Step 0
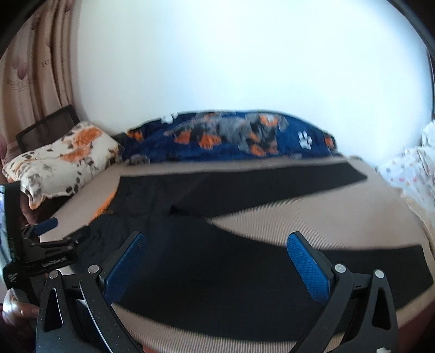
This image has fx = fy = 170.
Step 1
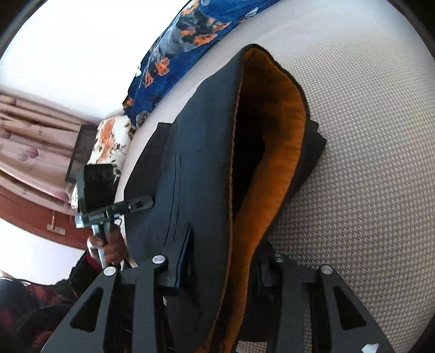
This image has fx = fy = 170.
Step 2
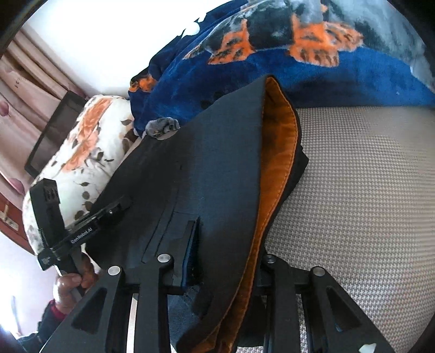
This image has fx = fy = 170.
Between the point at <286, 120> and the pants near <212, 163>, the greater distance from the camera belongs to the pants near <212, 163>.
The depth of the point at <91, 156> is 17.6 inches.
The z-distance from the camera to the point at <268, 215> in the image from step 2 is 3.2 inches.
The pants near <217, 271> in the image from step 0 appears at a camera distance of 9.3 inches.
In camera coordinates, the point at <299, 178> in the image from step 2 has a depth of 4.6 inches.
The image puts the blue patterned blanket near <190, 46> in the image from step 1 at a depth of 14.0 inches.
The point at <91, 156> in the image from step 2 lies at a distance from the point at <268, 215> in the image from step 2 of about 23.2 inches.
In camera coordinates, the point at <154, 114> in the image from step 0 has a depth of 29.0 inches.
